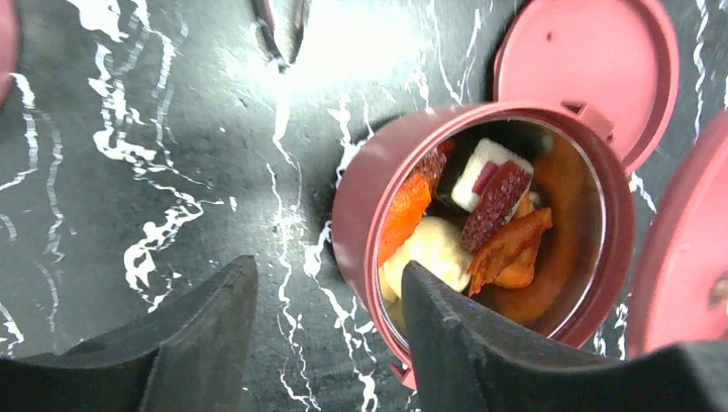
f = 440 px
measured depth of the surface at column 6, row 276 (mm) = 232
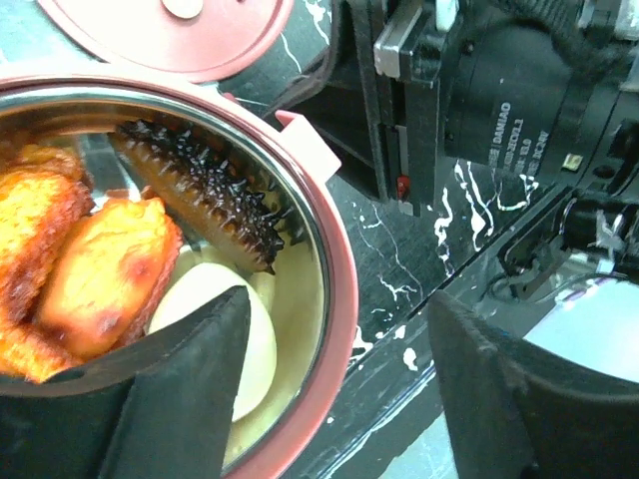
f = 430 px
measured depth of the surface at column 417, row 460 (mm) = 428
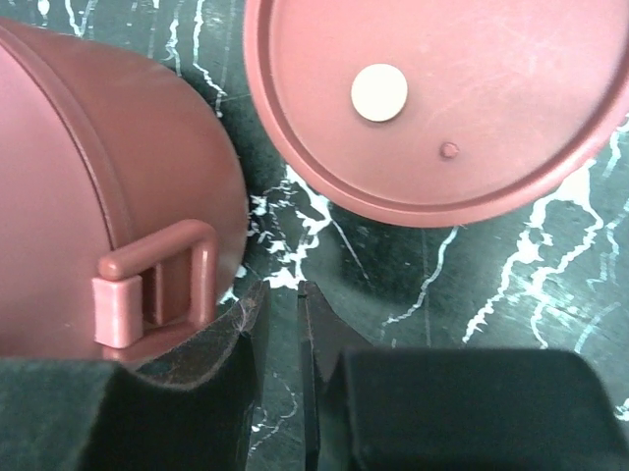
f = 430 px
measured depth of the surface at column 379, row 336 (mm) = 203
